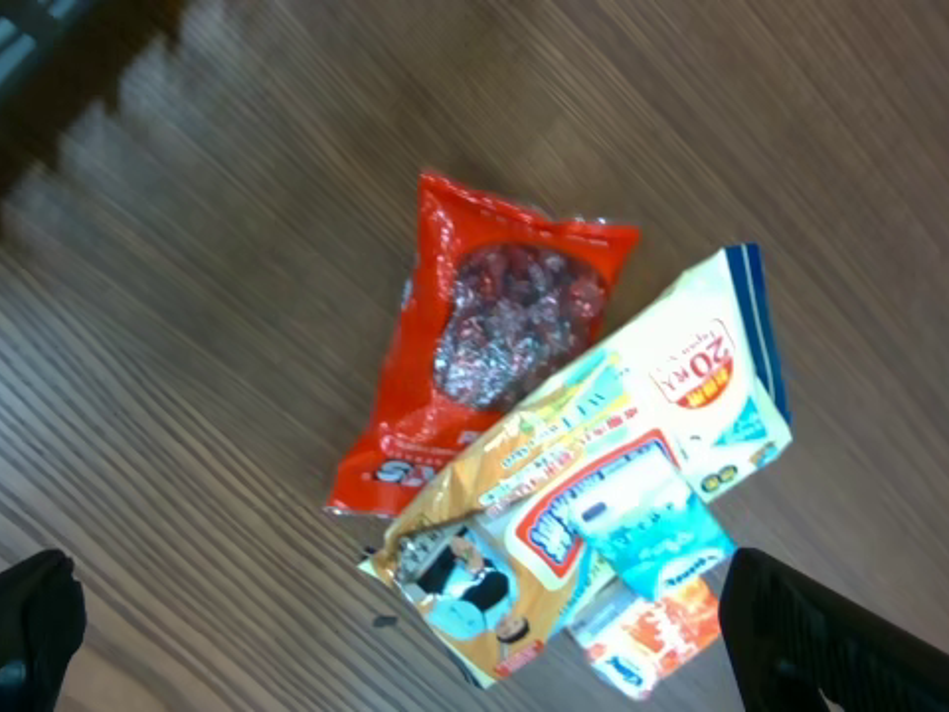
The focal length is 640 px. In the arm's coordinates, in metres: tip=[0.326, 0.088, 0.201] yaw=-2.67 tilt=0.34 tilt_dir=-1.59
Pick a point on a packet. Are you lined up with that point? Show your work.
Packet: pixel (513, 277)
Going straight down, the gripper lands at: (326, 357)
Gap right in the picture ~ 0.077 m
Gap up in the picture ~ 0.039 m
Picture right, in the arm's axes = (cos(yaw), sin(yaw)) = (cos(-2.67), sin(-2.67)) = (-0.891, -0.454)
Picture up, in the arm's axes = (-sin(yaw), cos(yaw)) = (0.454, -0.891)
Move = gap right * picture right + gap up * picture up = 0.077 * (-0.891, -0.454) + 0.039 * (0.454, -0.891) = (-0.051, -0.070) m
Goal = tip + move = (0.326, 0.088) + (-0.051, -0.070) = (0.275, 0.018) m
Distance to move = sqrt((-0.051)**2 + (-0.070)**2) = 0.087 m
Lined up (within 0.02 m)? 0.087 >= 0.02, so no
